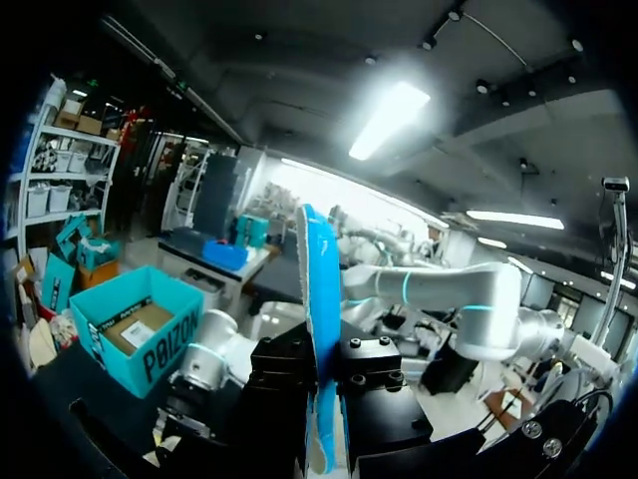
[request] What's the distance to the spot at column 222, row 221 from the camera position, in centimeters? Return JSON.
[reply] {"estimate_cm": 175.6}
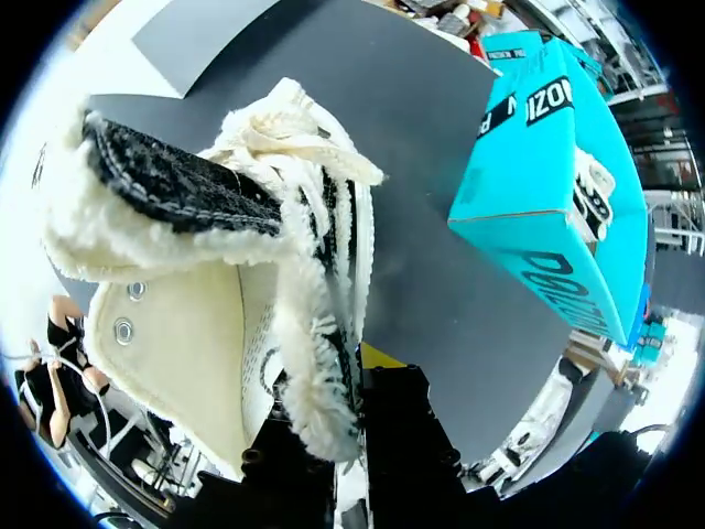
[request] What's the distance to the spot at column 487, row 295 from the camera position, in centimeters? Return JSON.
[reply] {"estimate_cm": 26.6}
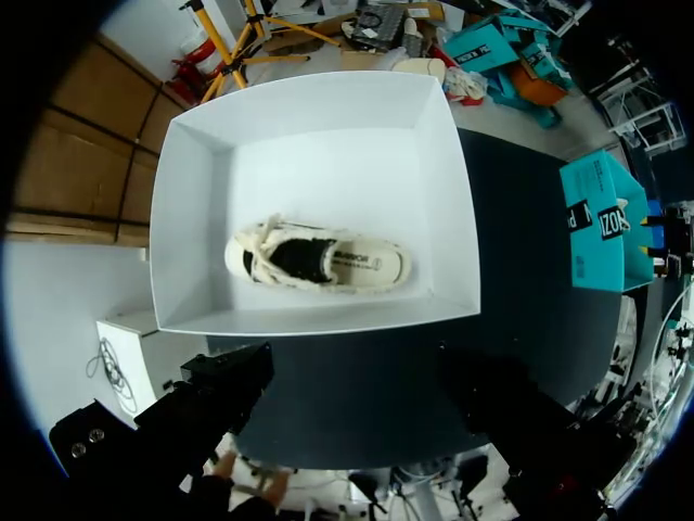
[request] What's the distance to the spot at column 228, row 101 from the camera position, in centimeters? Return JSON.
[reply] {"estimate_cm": 21.3}
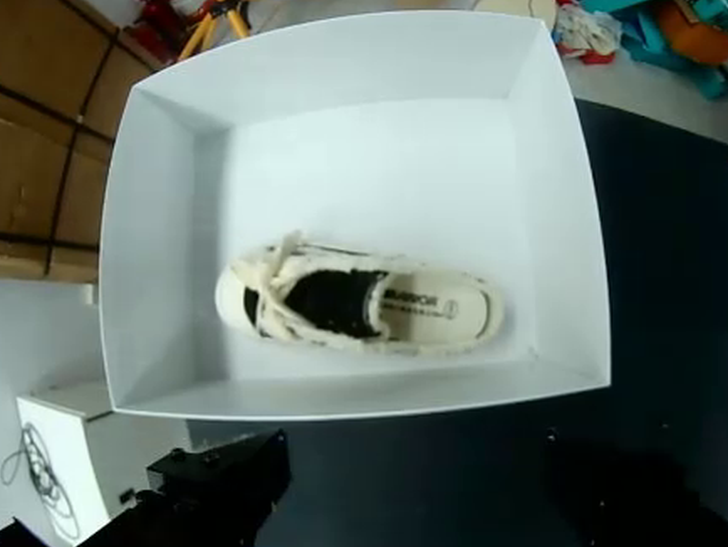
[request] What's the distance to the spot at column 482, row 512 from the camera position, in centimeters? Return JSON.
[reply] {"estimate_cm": 30.5}
